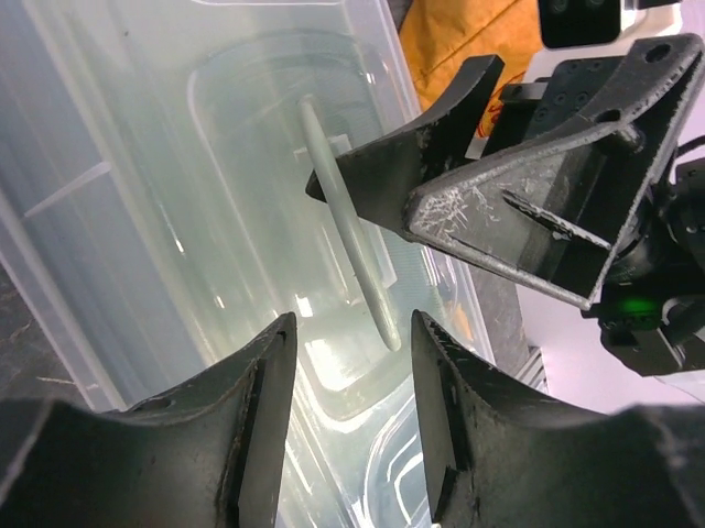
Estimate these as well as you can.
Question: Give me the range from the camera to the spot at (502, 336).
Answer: Around 80.7 cm.

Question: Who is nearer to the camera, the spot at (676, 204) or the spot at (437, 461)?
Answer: The spot at (437, 461).

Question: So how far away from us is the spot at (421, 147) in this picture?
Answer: Around 20.2 cm.

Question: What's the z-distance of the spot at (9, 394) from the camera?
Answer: Around 27.5 cm.

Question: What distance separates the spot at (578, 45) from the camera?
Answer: Around 20.8 cm.

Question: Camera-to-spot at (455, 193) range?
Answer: Around 13.0 cm.

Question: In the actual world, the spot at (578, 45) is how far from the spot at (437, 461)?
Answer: Around 20.8 cm.

